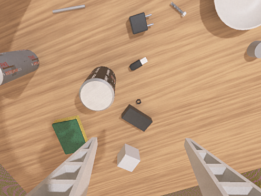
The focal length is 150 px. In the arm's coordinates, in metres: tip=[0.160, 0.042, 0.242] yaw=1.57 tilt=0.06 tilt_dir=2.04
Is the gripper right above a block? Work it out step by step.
Block: at (136, 118)
Spot straight below the gripper: (126, 70)
Gap right in the image ≈ 0.025 m
Gap up in the image ≈ -0.125 m
Image right, in the arm's axes = (cos(yaw), sin(yaw)) = (cos(1.57), sin(1.57)) = (0.001, 1.000)
Image up, in the arm's axes = (-sin(yaw), cos(yaw)) = (-1.000, 0.001)
Move = gap right × image right + gap up × image up = 0.025 × (0.001, 1.000) + (-0.125) × (-1.000, 0.001) = (0.125, 0.025) m
Goal = tip + move = (0.160, 0.042) + (0.125, 0.025) = (0.285, 0.067) m
Length of the move = √(0.125² + 0.025²) = 0.127 m
Lined up (within 0.02 m)? 0.127 ≥ 0.02, so no
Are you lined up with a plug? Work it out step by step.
Plug: at (138, 64)
Spot straight below the gripper: (126, 70)
Gap right in the image ≈ 0.027 m
Gap up in the image ≈ 0.017 m
Image right, in the arm's axes = (cos(yaw), sin(yaw)) = (cos(1.57), sin(1.57)) = (0.001, 1.000)
Image up, in the arm's axes = (-sin(yaw), cos(yaw)) = (-1.000, 0.001)
Move = gap right × image right + gap up × image up = 0.027 × (0.001, 1.000) + 0.017 × (-1.000, 0.001) = (-0.017, 0.027) m
Goal = tip + move = (0.160, 0.042) + (-0.017, 0.027) = (0.143, 0.069) m
Length of the move = √((-0.017)² + 0.027²) = 0.032 m
Lined up (within 0.02 m)? 0.032 ≥ 0.02, so no
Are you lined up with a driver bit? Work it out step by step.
Driver bit: at (69, 8)
Spot straight below the gripper: (126, 70)
Gap right in the image ≈ -0.122 m
Gap up in the image ≈ 0.135 m
Image right, in the arm's axes = (cos(yaw), sin(yaw)) = (cos(1.57), sin(1.57)) = (0.001, 1.000)
Image up, in the arm's axes = (-sin(yaw), cos(yaw)) = (-1.000, 0.001)
Move = gap right × image right + gap up × image up = -0.122 × (0.001, 1.000) + 0.135 × (-1.000, 0.001) = (-0.135, -0.122) m
Goal = tip + move = (0.160, 0.042) + (-0.135, -0.122) = (0.025, -0.080) m
Length of the move = √((-0.135)² + (-0.122)²) = 0.182 m
Lined up (within 0.02 m)? 0.182 ≥ 0.02, so no
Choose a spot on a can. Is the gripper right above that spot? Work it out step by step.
Can: at (98, 89)
Spot straight below the gripper: (126, 70)
Gap right in the image ≈ -0.056 m
Gap up in the image ≈ -0.009 m
Image right, in the arm's axes = (cos(yaw), sin(yaw)) = (cos(1.57), sin(1.57)) = (0.001, 1.000)
Image up, in the arm's axes = (-sin(yaw), cos(yaw)) = (-1.000, 0.001)
Move = gap right × image right + gap up × image up = -0.056 × (0.001, 1.000) + (-0.009) × (-1.000, 0.001) = (0.009, -0.056) m
Goal = tip + move = (0.160, 0.042) + (0.009, -0.056) = (0.169, -0.014) m
Length of the move = √(0.009² + (-0.056)²) = 0.057 m
Lined up (within 0.02 m)? 0.057 ≥ 0.02, so no
